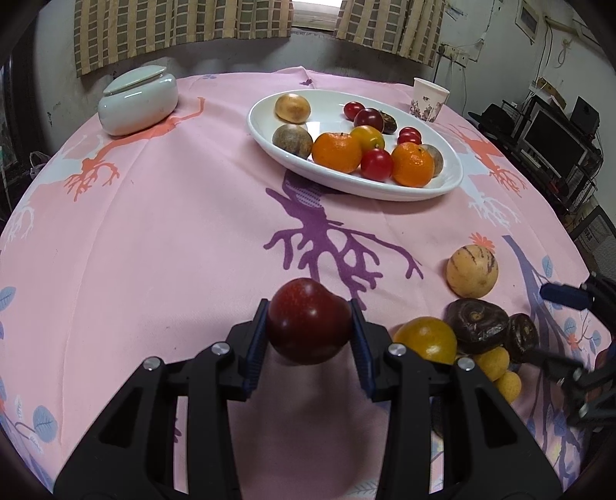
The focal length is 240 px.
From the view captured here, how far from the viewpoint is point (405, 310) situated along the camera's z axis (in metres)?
0.14

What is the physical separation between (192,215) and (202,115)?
20.6cm

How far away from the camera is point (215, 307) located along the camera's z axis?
0.13 metres

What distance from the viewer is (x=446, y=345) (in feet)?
0.32

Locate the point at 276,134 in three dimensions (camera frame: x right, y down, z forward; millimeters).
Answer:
(-29, -101, 199)

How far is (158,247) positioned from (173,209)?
3.8 cm

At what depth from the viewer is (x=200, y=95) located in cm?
31.0

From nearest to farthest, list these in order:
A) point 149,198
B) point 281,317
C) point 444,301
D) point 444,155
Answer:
point 281,317 < point 444,301 < point 149,198 < point 444,155

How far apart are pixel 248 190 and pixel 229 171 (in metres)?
0.03

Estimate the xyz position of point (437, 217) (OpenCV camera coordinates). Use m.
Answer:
(0.125, -0.025, 0.202)

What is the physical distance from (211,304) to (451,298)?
164 millimetres

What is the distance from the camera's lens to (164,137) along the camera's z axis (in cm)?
23.2

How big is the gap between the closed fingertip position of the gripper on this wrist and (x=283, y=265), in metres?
0.03

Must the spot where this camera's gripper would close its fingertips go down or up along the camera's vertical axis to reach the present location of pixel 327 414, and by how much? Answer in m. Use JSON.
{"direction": "down", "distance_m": 0.054}

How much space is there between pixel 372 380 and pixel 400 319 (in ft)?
0.26

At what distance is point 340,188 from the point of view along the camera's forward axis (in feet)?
0.59

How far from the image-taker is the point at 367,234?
0.18 meters

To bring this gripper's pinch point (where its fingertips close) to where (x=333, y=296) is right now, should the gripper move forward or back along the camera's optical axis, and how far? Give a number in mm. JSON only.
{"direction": "back", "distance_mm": 28}

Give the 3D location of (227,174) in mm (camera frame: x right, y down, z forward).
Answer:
(-69, -60, 188)

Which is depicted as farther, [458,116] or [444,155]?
[458,116]

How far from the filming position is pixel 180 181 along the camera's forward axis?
0.18 metres

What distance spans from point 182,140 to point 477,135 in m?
0.56

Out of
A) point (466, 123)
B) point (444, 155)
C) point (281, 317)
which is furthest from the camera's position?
point (466, 123)

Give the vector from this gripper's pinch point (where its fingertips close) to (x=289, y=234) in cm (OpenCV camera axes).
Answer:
(-1.2, -4.1, 2.7)

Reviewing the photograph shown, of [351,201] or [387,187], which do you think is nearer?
[387,187]

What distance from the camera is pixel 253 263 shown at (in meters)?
0.15

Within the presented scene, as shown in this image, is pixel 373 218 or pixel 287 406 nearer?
pixel 287 406
